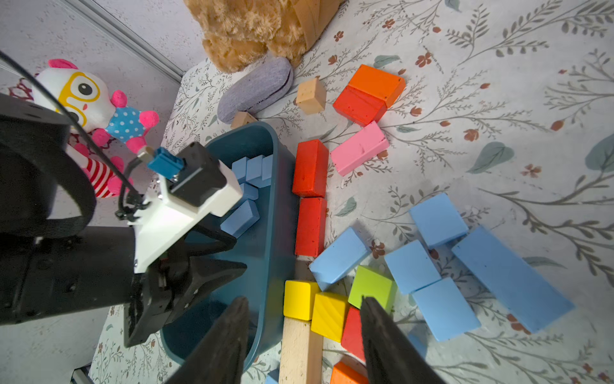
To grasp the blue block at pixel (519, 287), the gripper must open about 29 millimetres.
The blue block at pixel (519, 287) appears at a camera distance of 143 millimetres.
